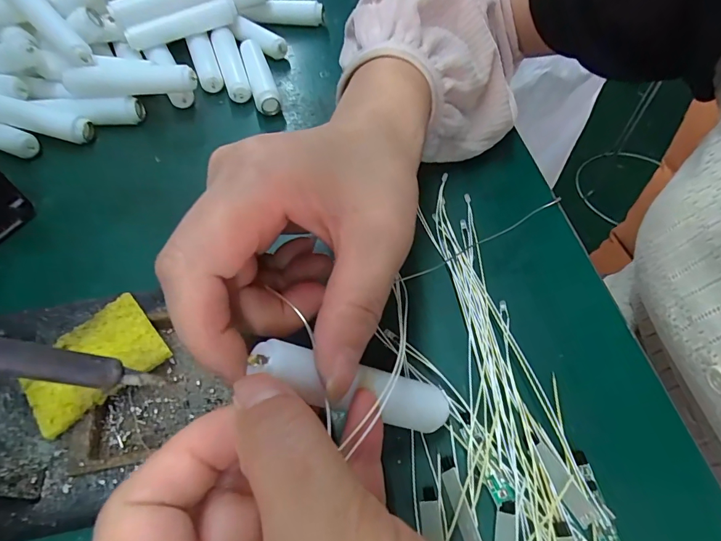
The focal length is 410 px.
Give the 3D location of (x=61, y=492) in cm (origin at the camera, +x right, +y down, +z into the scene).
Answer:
(-11.8, 8.7, 16.3)

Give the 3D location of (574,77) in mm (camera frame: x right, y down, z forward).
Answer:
(209, -188, 404)

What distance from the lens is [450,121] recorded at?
9.43 inches

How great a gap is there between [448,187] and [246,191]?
0.171m

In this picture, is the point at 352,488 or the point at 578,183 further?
the point at 578,183

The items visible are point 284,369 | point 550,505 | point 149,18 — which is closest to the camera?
point 284,369

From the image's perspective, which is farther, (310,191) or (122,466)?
(122,466)

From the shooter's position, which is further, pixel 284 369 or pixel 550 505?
pixel 550 505

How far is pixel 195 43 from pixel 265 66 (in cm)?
7.6

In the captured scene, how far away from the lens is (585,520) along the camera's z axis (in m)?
0.161

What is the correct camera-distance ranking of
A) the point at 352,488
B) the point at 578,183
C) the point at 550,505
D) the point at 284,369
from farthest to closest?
1. the point at 578,183
2. the point at 550,505
3. the point at 284,369
4. the point at 352,488

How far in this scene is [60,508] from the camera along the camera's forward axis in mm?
160

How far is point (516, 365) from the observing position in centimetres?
19.8

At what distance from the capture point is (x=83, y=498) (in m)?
0.162

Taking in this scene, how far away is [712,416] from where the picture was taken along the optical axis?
216 mm

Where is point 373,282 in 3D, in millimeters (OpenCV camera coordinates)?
(4, 4, 141)

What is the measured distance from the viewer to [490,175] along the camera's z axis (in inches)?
10.68

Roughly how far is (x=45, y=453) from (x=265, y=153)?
0.508 ft

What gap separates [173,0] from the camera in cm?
33.2

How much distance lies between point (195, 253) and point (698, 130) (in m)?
0.560

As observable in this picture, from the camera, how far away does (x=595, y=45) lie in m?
0.242

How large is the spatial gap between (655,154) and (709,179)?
1.253 m

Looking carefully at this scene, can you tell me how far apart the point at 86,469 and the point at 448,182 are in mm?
239
